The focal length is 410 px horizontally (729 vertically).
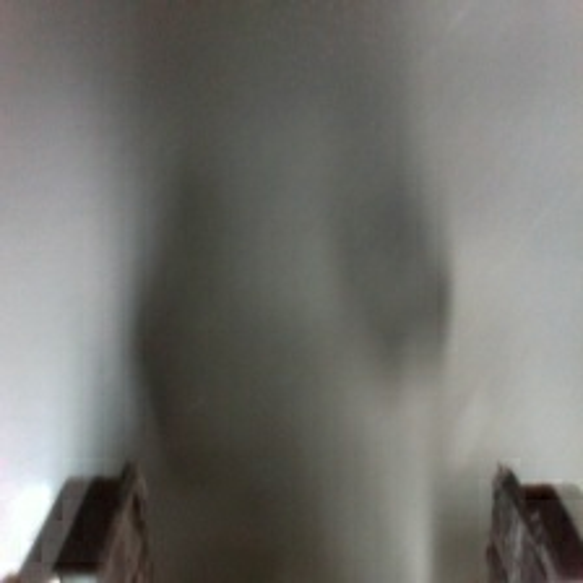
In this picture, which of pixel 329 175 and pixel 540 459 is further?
pixel 540 459

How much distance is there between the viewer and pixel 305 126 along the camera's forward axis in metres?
0.077

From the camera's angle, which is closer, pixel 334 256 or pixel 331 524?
pixel 334 256

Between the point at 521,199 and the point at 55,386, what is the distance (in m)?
0.100

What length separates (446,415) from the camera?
0.330 feet

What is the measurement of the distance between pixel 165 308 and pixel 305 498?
1.74 inches

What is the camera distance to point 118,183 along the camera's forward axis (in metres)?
0.076

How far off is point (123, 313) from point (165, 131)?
0.024 m

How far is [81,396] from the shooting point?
3.44 inches

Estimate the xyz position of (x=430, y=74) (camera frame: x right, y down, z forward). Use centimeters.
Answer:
(2.5, -2.2, 7.7)

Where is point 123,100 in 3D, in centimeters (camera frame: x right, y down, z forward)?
(-3.0, -1.8, 7.2)

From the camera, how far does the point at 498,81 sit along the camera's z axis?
7.9cm

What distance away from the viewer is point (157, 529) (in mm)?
100

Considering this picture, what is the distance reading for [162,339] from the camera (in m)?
0.086

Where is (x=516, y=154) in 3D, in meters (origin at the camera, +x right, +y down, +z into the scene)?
(0.045, -0.015, 0.084)

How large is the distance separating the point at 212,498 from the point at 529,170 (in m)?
0.082

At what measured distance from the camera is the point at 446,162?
0.082m

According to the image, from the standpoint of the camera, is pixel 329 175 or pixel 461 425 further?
pixel 461 425

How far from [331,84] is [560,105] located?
4.6 cm

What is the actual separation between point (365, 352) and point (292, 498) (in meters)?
0.029

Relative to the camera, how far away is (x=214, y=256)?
82 millimetres
